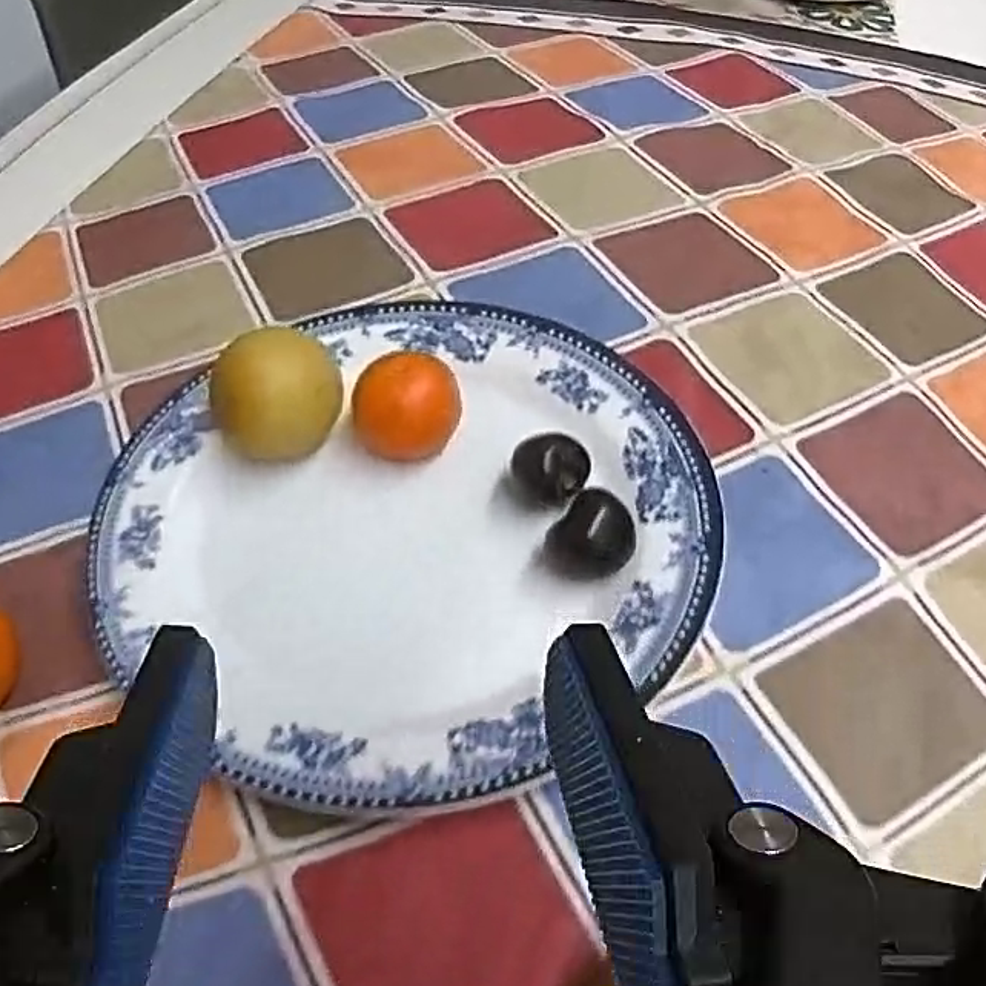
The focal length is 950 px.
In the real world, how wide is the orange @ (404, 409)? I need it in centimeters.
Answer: about 3.9 centimeters
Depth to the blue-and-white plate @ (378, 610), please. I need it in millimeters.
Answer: about 305 millimeters
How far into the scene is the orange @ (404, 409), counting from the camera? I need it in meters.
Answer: about 0.335 meters
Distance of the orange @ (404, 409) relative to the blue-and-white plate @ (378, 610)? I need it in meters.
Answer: about 0.073 meters
